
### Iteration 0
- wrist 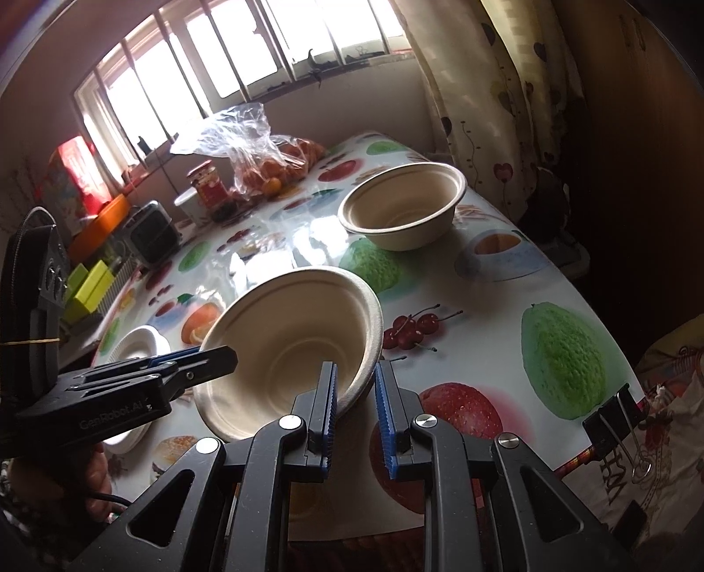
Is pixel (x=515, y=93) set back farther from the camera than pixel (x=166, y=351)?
yes
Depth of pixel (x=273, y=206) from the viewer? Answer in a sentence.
The z-distance from the camera to pixel (x=273, y=206) is 48.1cm.

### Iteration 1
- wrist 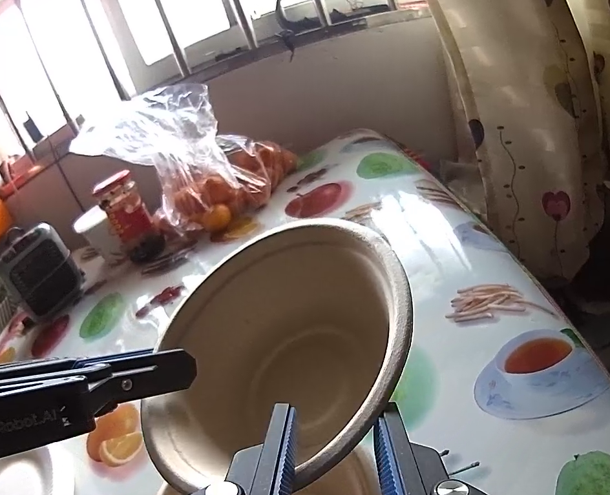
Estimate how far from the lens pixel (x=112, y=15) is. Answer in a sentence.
From the lens, pixel (x=112, y=15) is about 68.7cm away.
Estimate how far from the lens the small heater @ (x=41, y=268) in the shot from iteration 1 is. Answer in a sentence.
The camera sees the small heater @ (x=41, y=268) in the shot from iteration 1 at a depth of 52.3cm.
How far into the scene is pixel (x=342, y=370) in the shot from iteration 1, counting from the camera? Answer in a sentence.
Pixel (x=342, y=370) in the shot from iteration 1 sits 17.2cm from the camera.

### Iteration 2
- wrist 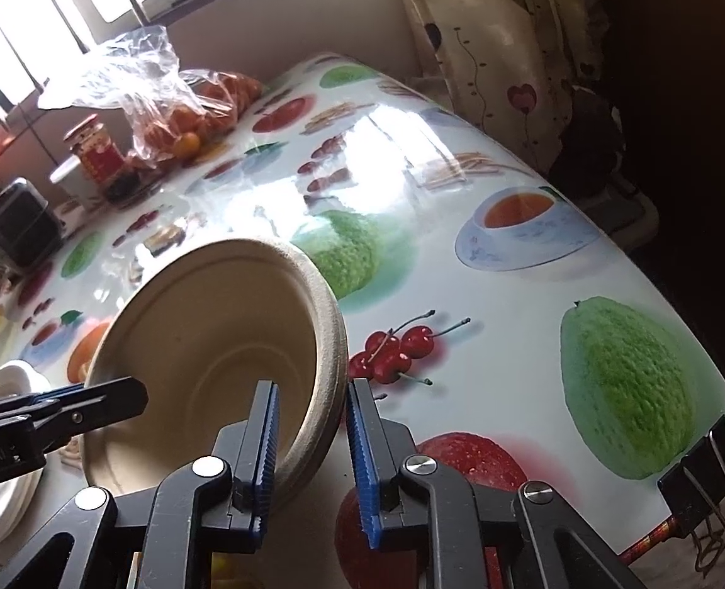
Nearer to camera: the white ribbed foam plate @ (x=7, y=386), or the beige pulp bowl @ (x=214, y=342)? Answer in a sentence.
Depth-wise, of the white ribbed foam plate @ (x=7, y=386) and the beige pulp bowl @ (x=214, y=342), the nearer is the beige pulp bowl.
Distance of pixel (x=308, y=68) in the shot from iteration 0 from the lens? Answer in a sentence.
Looking through the camera, pixel (x=308, y=68) in the shot from iteration 0 is about 56.2cm away.
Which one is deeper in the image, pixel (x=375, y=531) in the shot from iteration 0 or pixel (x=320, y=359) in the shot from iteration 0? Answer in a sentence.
Of the two, pixel (x=320, y=359) in the shot from iteration 0 and pixel (x=375, y=531) in the shot from iteration 0, the farther is pixel (x=320, y=359) in the shot from iteration 0.
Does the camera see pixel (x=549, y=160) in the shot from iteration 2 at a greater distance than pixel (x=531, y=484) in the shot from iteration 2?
yes
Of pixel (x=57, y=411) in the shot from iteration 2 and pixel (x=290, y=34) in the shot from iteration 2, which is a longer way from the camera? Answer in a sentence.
Of the pair pixel (x=57, y=411) in the shot from iteration 2 and pixel (x=290, y=34) in the shot from iteration 2, the one farther out is pixel (x=290, y=34) in the shot from iteration 2.
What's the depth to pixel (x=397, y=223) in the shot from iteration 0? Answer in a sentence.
The camera is separated from pixel (x=397, y=223) in the shot from iteration 0 by 29.5cm.
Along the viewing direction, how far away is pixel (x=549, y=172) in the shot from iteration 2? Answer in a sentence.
The distance between the lens and pixel (x=549, y=172) in the shot from iteration 2 is 50.5cm.
